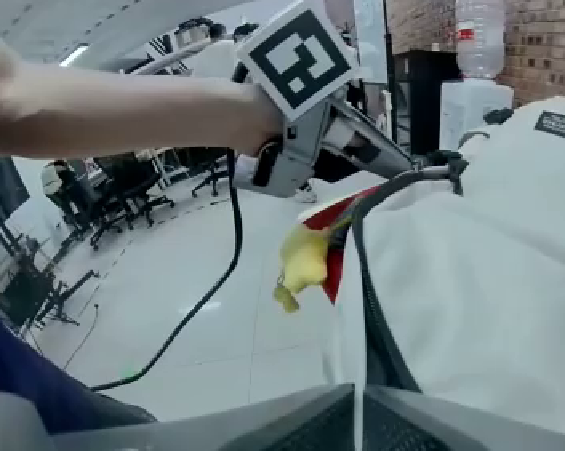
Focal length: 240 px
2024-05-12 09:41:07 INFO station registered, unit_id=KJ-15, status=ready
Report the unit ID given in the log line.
KJ-15
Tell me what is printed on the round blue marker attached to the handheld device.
The marker is not round and blue; it is a square black-and-white one with a blocky pattern.
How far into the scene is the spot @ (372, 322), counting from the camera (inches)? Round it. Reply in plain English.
Roughly 5 in.
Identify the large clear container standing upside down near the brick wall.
It is a water bottle on a water dispenser.
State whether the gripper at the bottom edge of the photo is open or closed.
The gripper looks closed, with its two jaws meeting in the middle.
